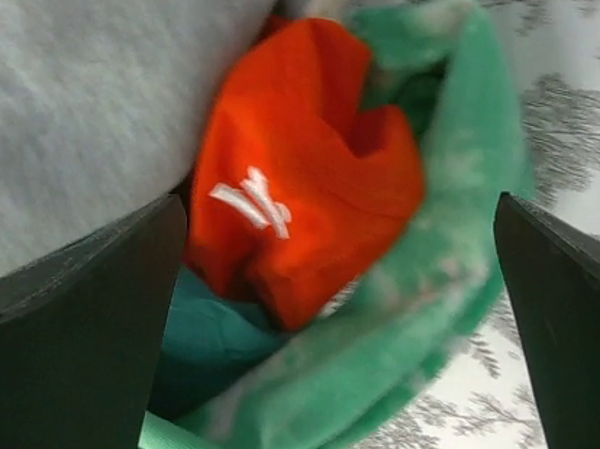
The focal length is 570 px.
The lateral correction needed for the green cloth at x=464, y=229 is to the right.
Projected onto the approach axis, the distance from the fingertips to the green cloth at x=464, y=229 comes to 2.0 cm.
